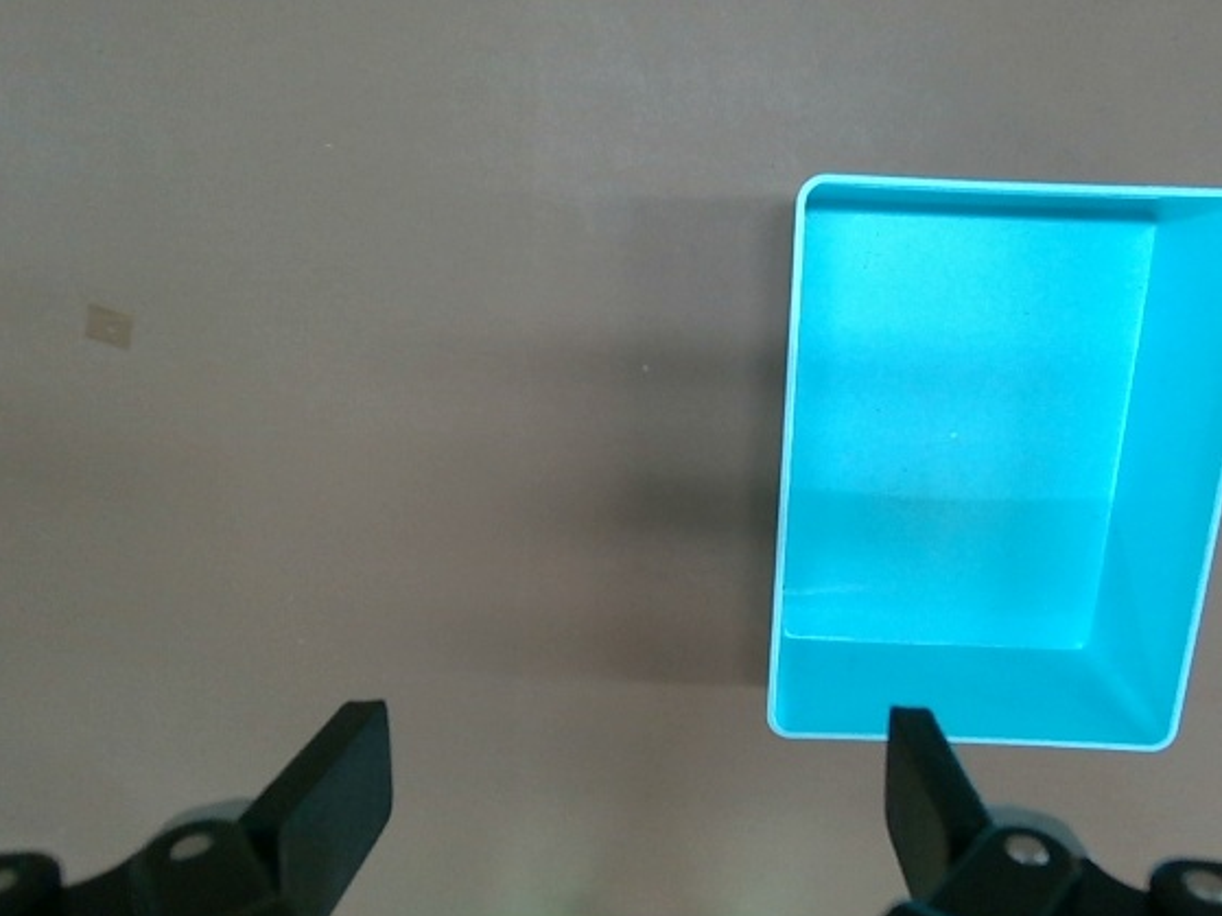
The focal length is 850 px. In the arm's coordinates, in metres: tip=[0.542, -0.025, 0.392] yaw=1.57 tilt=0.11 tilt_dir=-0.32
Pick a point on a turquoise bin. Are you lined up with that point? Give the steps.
Turquoise bin: pixel (1019, 357)
Where the gripper would land: (700, 381)
Gap right in the image ≈ 0.206 m
Gap up in the image ≈ 0.014 m
Image right, in the arm's axes = (cos(yaw), sin(yaw)) = (cos(1.57), sin(1.57)) = (0.001, 1.000)
Image up, in the arm's axes = (-sin(yaw), cos(yaw)) = (-1.000, 0.001)
Move = gap right × image right + gap up × image up = 0.206 × (0.001, 1.000) + 0.014 × (-1.000, 0.001) = (-0.014, 0.206) m
Goal = tip + move = (0.542, -0.025) + (-0.014, 0.206) = (0.528, 0.181) m
Length of the move = √((-0.014)² + 0.206²) = 0.206 m
Lined up (within 0.02 m)? 0.206 ≥ 0.02, so no
